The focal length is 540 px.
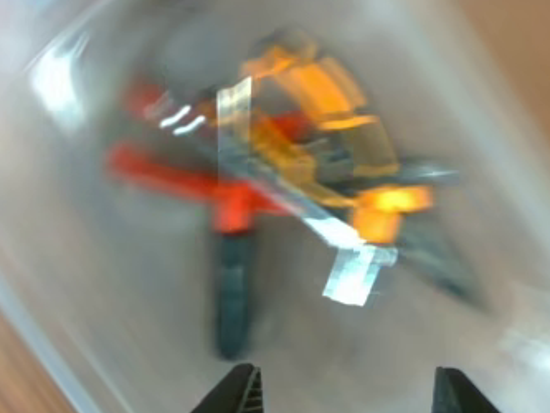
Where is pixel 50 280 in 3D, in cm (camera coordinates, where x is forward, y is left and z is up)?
(32.4, 12.6, -4.2)

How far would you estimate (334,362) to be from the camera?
0.952 ft

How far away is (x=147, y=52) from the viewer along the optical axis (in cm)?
29.6

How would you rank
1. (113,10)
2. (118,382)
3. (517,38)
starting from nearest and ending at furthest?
1. (517,38)
2. (113,10)
3. (118,382)

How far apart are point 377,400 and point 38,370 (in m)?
0.20

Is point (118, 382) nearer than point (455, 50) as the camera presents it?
No

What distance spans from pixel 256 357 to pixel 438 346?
0.10 m

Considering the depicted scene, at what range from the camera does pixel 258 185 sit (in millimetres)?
284

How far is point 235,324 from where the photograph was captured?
11.75 inches

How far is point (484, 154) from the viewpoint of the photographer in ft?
0.85

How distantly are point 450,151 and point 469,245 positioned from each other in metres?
0.05

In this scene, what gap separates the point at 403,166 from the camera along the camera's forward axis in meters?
0.27

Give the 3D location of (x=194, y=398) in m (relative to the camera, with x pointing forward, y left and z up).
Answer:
(0.312, 0.044, -0.108)

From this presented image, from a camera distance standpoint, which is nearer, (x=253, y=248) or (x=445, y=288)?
(x=445, y=288)

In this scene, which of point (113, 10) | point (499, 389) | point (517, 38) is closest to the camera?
point (517, 38)

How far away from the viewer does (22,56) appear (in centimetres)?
31.3

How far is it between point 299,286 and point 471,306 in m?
0.09

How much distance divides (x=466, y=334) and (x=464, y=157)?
93 mm

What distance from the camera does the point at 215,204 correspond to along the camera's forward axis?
293 millimetres

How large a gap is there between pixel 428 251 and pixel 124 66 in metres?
0.19

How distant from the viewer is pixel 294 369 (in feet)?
0.97

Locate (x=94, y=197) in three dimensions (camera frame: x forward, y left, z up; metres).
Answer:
(0.312, 0.098, 0.005)

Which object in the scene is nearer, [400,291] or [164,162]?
[400,291]
